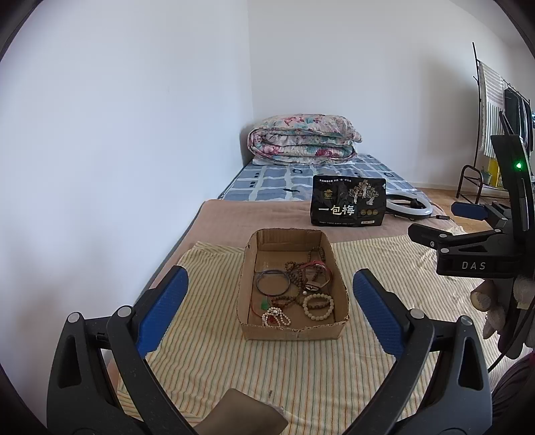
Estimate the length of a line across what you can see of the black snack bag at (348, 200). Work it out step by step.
Physical size ≈ 14.8 cm
Edges: (347, 226), (349, 176)
Size in the image = √((349 − 347)² + (226 − 176)²) = 50 px
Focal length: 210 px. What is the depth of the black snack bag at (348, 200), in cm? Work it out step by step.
Distance = focal length × physical size / size in the image = 210 × 14.8 / 50 = 62.2 cm
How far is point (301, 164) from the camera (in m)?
1.31
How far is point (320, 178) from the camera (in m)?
0.58
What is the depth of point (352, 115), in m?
1.56
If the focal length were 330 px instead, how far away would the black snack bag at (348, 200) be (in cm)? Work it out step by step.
Distance = focal length × physical size / size in the image = 330 × 14.8 / 50 = 97.7 cm
